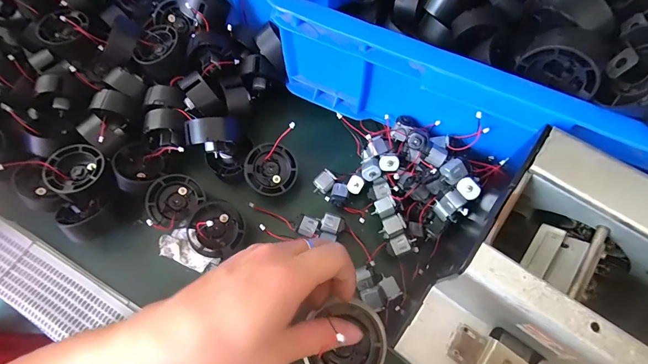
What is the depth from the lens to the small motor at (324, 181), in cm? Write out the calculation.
Edges: (332, 173), (317, 189)
Actual span parallel to the image plane ≈ 2.4 cm
Apparent span = √((332 − 317)² + (189 − 173)²) = 22 px
Focal length ≈ 340 px
Distance = focal length × actual span / apparent span = 340 × 2.4 / 22 = 37.1 cm
